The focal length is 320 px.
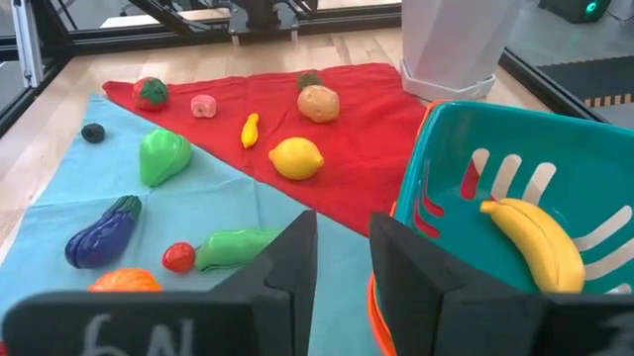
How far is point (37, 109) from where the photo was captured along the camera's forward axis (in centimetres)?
46.5

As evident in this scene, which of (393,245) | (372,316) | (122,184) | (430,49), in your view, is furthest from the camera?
(430,49)

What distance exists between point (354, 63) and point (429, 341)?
0.51 metres

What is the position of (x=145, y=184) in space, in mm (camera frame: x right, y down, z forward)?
(-179, 7, 334)

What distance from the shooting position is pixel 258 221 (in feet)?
0.99

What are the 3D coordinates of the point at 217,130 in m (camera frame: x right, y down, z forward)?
(-0.125, -0.060, 0.403)

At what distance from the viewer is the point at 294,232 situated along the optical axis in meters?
0.09

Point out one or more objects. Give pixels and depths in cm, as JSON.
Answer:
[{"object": "yellow banana", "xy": [536, 242], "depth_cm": 24.6}]

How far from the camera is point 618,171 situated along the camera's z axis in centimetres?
24.4

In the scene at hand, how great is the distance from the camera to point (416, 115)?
1.330 ft

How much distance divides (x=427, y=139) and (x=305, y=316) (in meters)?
0.18

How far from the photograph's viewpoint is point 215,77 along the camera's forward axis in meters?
0.51

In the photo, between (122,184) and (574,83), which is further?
(574,83)

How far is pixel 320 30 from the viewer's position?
613 millimetres

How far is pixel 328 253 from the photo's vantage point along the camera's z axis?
27.5 centimetres

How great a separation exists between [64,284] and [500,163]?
15.44 inches

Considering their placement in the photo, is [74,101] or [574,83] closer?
[74,101]

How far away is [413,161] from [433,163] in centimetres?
9.3
